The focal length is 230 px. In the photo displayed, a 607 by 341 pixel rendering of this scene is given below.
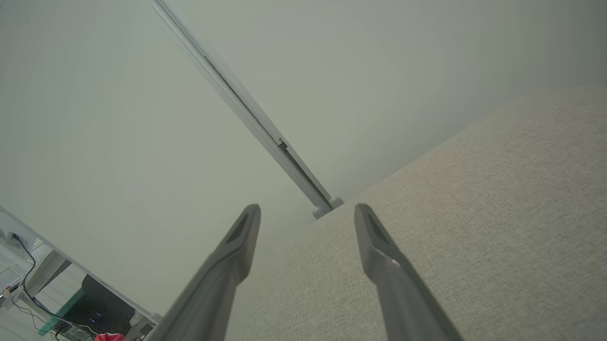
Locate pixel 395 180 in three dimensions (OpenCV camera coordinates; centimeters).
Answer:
(16.0, -1.6, 40.5)

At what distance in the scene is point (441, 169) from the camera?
34.3 centimetres

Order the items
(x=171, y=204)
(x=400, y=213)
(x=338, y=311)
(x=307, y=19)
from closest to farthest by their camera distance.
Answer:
1. (x=338, y=311)
2. (x=400, y=213)
3. (x=307, y=19)
4. (x=171, y=204)

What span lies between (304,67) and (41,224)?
3.805ft

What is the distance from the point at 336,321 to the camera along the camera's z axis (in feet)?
0.82

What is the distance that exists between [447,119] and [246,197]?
667 millimetres

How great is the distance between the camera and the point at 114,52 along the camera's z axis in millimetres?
620

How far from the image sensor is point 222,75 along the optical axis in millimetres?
641

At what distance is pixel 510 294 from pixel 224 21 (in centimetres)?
74.2

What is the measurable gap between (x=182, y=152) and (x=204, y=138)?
91mm

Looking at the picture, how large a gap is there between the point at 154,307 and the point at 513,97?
1577 millimetres

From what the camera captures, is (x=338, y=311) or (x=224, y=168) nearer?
(x=338, y=311)

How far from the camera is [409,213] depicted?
0.31 m

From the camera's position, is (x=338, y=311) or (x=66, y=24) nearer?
(x=338, y=311)

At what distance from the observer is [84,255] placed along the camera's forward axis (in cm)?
94.2

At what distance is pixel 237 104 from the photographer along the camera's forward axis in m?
0.67

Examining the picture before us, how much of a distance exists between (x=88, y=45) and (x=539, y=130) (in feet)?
3.27

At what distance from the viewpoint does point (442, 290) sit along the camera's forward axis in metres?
0.21

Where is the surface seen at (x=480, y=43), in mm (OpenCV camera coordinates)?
(455, -376, 580)

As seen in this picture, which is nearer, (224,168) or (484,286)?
(484,286)

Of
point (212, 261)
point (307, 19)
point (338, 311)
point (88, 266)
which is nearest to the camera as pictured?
point (212, 261)

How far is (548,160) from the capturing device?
238mm

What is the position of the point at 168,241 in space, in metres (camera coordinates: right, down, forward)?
(-0.520, 0.199, 0.899)
